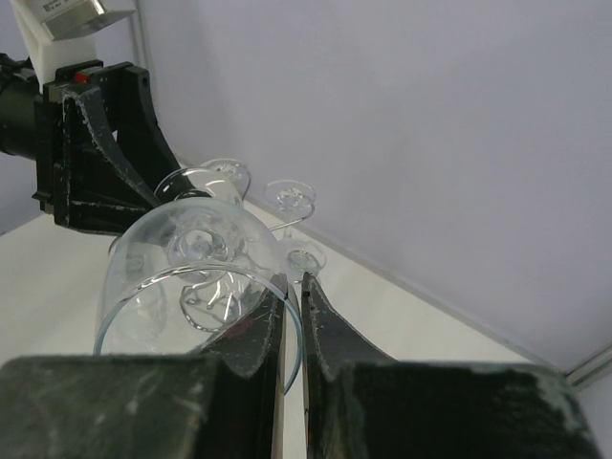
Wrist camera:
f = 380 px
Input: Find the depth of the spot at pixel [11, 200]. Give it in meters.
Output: Around 0.838 m
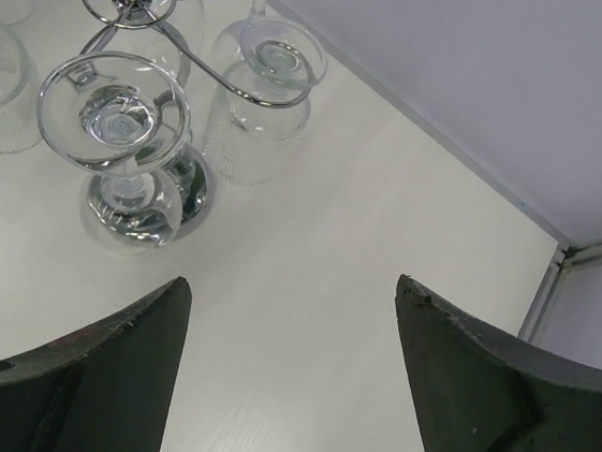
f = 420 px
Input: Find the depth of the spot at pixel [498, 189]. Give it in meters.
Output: Around 0.699 m
